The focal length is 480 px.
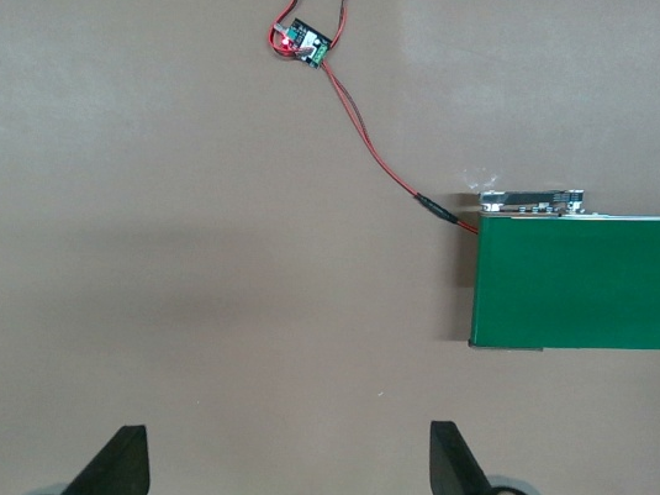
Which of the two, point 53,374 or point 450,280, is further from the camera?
point 53,374

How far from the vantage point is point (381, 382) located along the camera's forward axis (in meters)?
0.63

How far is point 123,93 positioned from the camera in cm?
56.5

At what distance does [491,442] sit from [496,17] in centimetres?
53.4

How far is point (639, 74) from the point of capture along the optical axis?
54.2 cm

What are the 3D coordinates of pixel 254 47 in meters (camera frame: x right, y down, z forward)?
(-0.087, -0.230, 0.550)

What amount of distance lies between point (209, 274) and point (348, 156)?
0.23 m

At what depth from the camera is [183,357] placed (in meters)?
0.64

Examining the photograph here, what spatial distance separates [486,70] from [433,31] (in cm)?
7.5

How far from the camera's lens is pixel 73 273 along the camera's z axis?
616mm

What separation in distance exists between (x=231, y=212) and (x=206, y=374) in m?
0.22

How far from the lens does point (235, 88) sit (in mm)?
560

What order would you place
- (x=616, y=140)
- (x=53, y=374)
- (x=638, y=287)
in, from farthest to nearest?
1. (x=53, y=374)
2. (x=616, y=140)
3. (x=638, y=287)

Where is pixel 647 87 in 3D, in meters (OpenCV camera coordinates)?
(0.359, -0.181, 0.545)

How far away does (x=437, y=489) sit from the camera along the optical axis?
141 millimetres

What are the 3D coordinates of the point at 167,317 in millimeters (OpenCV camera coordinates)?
(-215, 93, 624)

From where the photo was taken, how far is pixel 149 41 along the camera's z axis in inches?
21.73

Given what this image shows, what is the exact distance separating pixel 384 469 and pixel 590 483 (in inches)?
11.17

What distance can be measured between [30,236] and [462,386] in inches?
23.49

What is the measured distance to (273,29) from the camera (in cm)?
53.8

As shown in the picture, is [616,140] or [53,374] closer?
[616,140]

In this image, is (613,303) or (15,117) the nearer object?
(613,303)

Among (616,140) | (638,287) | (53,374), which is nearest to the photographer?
(638,287)
